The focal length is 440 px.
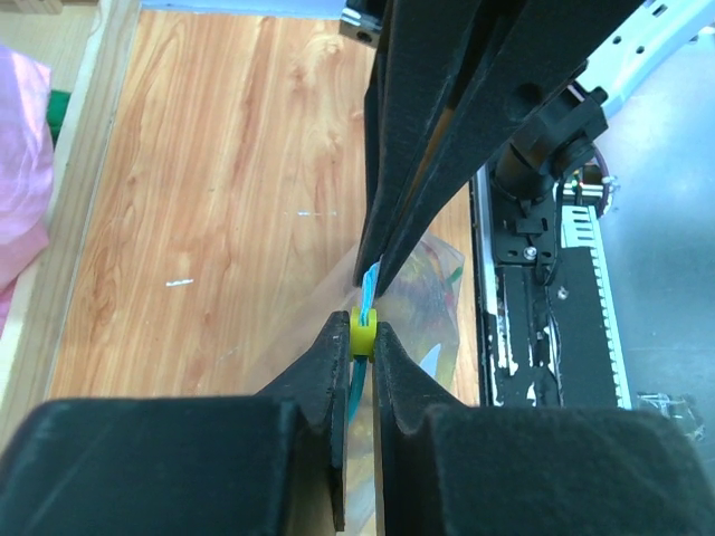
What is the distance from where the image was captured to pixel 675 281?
447 millimetres

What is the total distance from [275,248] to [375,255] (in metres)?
0.321

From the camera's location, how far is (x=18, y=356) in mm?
353

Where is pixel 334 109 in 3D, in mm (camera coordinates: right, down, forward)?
(-35, -192, 515)

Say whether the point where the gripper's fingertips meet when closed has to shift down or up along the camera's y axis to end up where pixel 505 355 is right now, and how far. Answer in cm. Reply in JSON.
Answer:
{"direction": "down", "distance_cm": 6.1}

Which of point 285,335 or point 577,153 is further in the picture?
point 285,335

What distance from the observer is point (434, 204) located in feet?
0.424

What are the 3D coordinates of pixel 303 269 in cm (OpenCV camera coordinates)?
(-6.1, -0.2, 44.0)

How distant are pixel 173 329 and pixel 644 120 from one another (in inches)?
23.04

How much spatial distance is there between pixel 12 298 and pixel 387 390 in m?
0.412

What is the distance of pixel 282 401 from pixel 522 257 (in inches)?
17.53

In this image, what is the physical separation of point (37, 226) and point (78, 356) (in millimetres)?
130

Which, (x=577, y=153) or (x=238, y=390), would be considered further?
(x=238, y=390)

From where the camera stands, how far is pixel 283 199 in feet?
1.540

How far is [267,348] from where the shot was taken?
16.03 inches

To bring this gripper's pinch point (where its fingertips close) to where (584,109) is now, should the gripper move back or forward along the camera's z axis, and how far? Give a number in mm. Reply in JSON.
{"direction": "forward", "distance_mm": 187}

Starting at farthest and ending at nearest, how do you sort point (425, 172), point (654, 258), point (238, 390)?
point (654, 258) → point (238, 390) → point (425, 172)

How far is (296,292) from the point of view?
431mm

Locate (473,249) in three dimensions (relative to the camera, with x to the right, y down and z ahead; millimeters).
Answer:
(114, -24, 460)

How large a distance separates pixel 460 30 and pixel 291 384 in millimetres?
85

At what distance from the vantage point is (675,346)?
422 mm

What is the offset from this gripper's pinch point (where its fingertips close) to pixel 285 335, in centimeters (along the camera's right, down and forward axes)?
(-7.2, 4.0, 25.4)

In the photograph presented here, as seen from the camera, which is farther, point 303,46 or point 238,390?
point 303,46

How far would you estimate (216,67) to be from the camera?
21.00 inches

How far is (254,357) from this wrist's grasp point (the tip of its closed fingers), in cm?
28.3

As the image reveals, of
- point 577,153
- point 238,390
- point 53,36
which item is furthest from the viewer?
point 53,36

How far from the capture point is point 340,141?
499 millimetres
